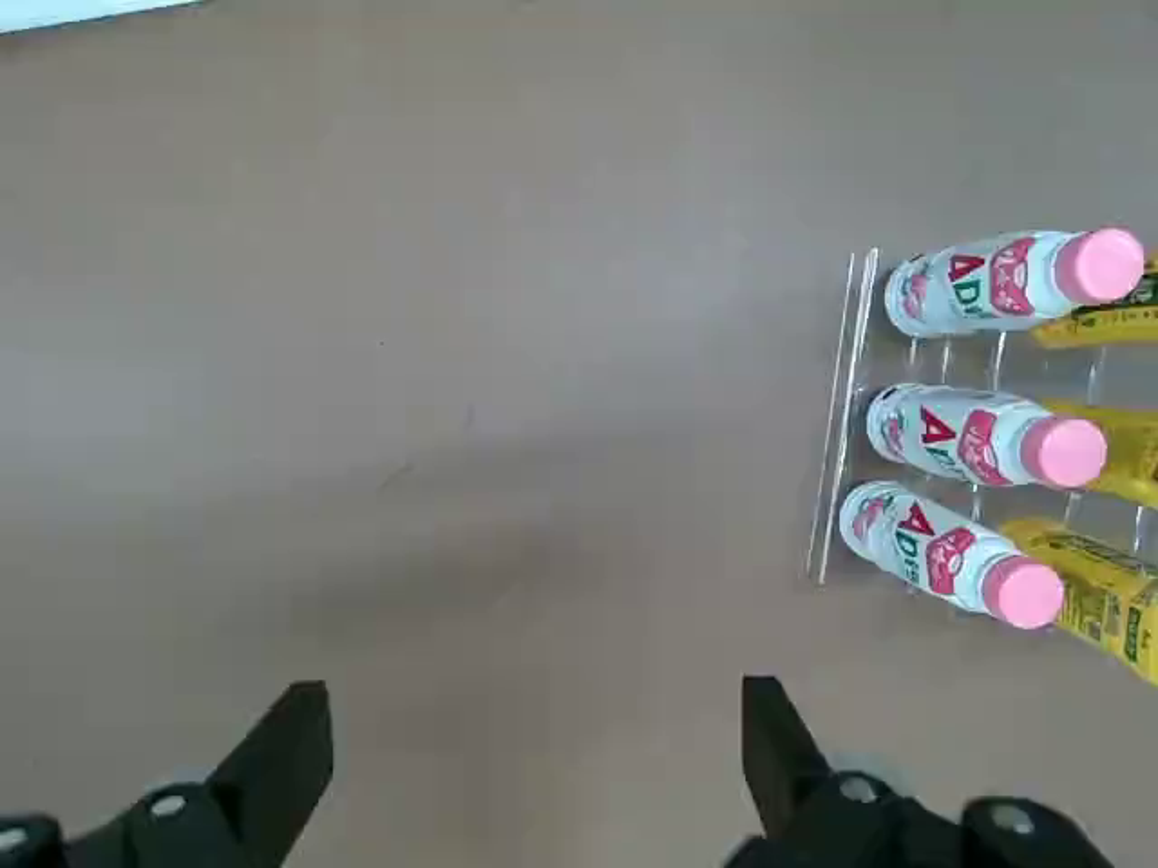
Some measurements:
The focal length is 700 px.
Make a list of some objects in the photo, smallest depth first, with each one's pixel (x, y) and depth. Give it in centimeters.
1. white bottle: [1019, 281]; 41.0 cm
2. white bottle: [990, 438]; 42.0 cm
3. yellow bottle: [1110, 595]; 42.9 cm
4. white bottle: [943, 554]; 44.0 cm
5. yellow bottle: [1135, 317]; 46.0 cm

